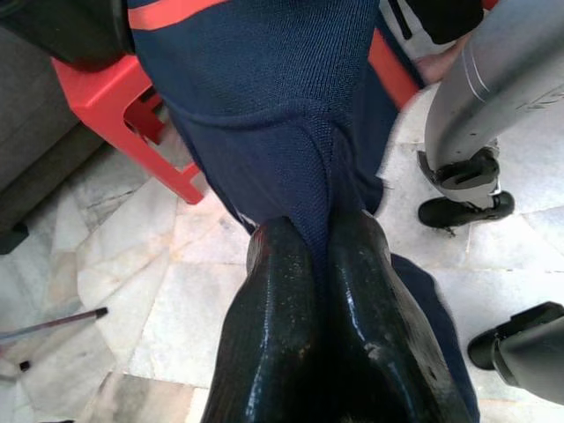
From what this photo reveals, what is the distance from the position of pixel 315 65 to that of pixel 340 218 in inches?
1.45

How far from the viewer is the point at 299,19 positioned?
8.9cm

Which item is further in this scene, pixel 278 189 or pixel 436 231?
pixel 436 231

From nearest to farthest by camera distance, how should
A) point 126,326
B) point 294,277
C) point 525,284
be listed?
point 294,277, point 525,284, point 126,326

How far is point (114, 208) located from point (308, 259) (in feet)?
4.096

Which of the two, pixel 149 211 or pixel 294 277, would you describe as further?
pixel 149 211

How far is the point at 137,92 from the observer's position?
2.626ft

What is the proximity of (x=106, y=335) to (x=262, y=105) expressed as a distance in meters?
1.162

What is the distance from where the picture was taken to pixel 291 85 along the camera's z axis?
0.277 ft

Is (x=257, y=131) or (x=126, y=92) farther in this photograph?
(x=126, y=92)

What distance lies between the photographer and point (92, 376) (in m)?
1.028

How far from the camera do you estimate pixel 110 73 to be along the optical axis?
2.554ft

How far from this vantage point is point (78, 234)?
120.5 cm

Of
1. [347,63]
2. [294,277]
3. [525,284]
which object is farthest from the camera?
[525,284]

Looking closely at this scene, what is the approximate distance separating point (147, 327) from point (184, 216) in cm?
33.1

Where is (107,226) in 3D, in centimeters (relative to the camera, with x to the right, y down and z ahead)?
(-57.8, 5.7, 116.8)

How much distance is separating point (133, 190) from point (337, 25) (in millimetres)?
1199

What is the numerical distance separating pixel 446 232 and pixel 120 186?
0.999m

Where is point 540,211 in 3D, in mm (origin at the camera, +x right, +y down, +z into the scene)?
(540, 3, 753)

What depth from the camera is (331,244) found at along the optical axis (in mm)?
70

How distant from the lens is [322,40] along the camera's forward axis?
0.086m

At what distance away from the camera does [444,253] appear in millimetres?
783

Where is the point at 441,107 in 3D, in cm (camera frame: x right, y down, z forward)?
(18.1, -11.7, 41.1)
